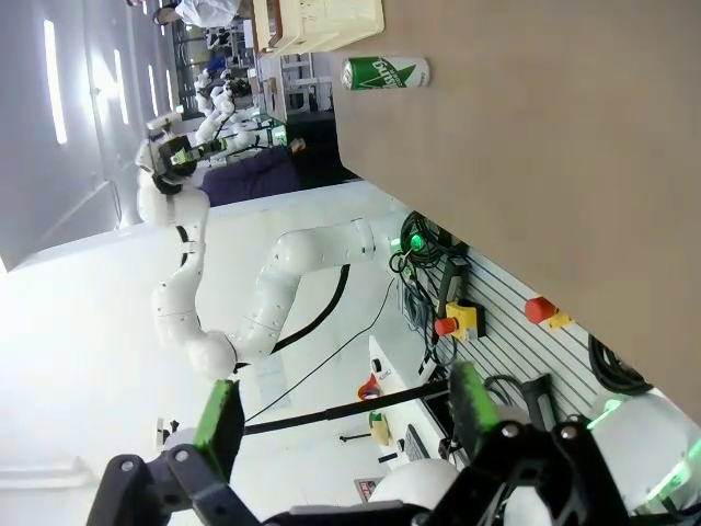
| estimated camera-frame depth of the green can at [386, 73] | 53 cm |
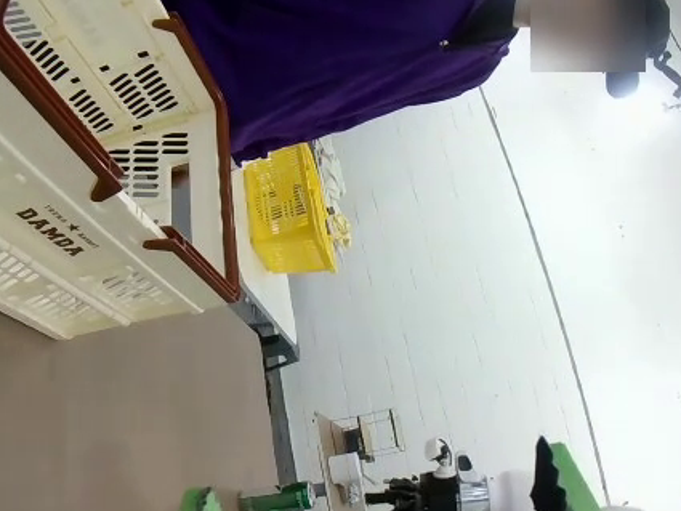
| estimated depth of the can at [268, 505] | 102 cm |
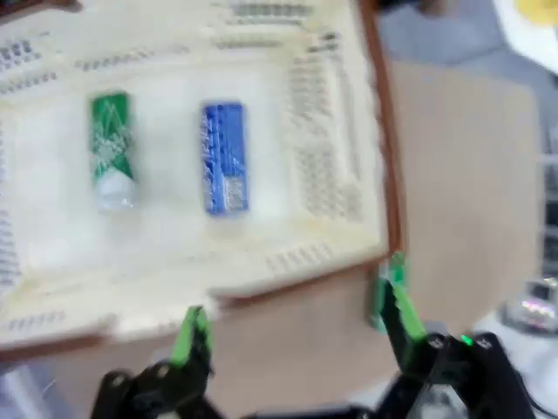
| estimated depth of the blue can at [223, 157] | 36 cm |
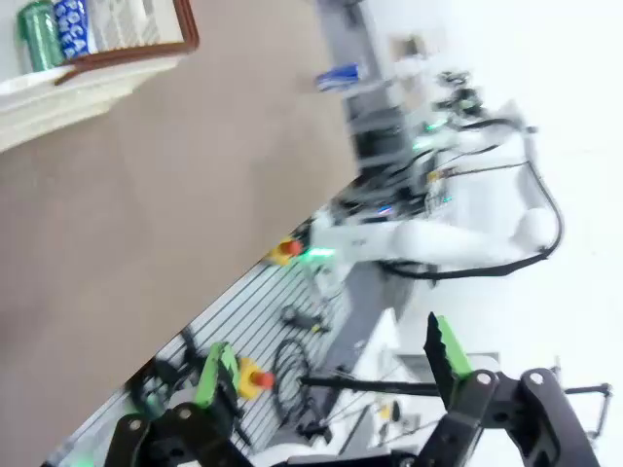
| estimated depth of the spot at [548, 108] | 301 cm |
